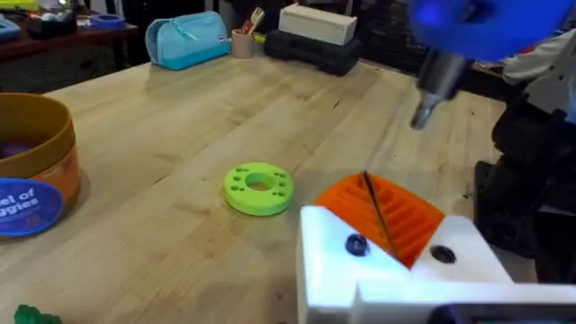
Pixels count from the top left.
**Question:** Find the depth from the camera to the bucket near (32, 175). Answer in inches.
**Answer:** 11.8 inches, roughly.

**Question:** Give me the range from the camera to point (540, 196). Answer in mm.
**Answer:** Looks like 390 millimeters.

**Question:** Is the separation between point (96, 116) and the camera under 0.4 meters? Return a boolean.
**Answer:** false

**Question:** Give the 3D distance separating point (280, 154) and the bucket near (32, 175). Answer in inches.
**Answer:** approx 12.2 inches

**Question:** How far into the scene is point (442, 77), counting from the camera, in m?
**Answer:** 0.092 meters from the camera.

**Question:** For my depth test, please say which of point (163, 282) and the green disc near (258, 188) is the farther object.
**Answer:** That's the green disc near (258, 188).

